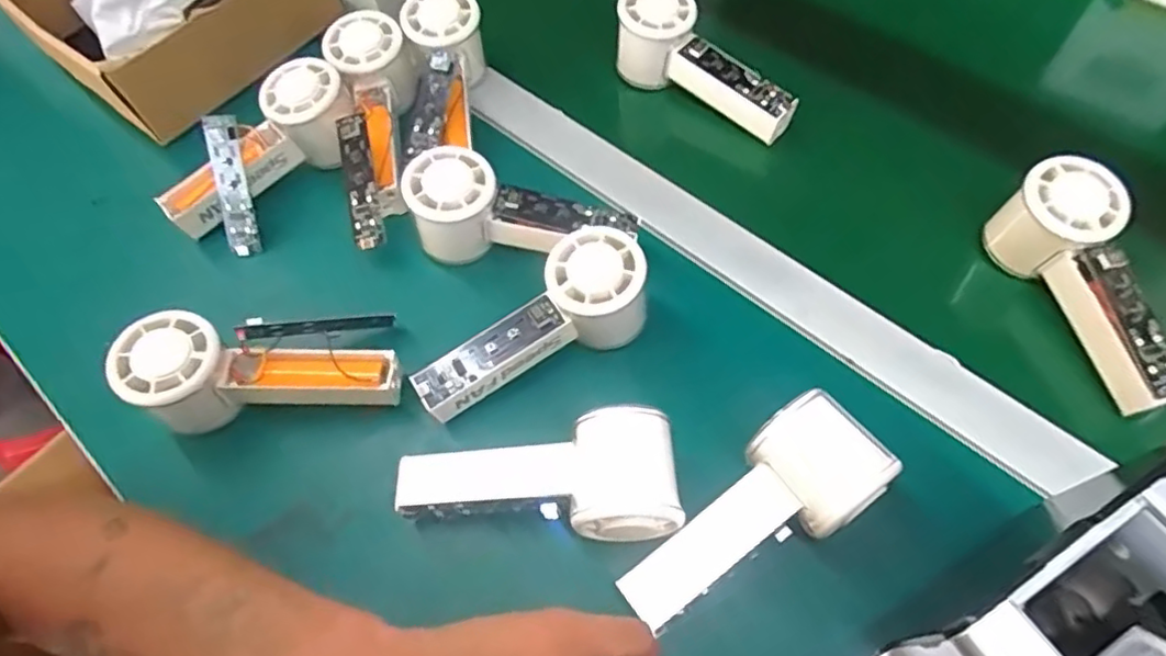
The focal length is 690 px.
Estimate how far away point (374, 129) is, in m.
0.46
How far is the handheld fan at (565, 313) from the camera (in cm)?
40.9
